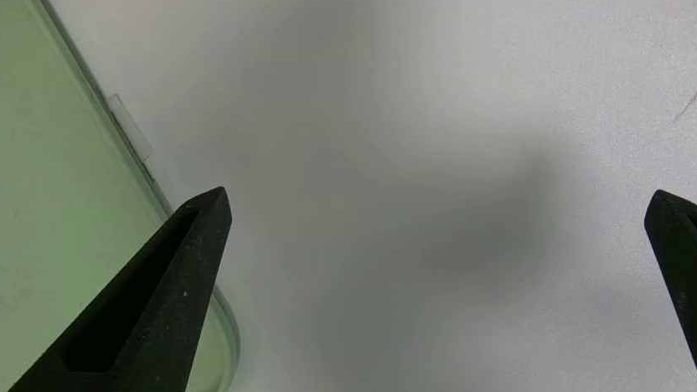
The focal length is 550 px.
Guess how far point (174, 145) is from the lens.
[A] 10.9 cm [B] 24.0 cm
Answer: B
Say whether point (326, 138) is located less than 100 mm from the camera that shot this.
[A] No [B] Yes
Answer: A
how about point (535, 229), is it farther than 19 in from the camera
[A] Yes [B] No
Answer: B
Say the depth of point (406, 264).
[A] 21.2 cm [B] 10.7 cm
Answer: A
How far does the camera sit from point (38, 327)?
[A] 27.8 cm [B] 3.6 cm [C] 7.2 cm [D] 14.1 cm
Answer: A
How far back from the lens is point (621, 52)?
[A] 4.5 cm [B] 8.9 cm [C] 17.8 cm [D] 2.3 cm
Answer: C
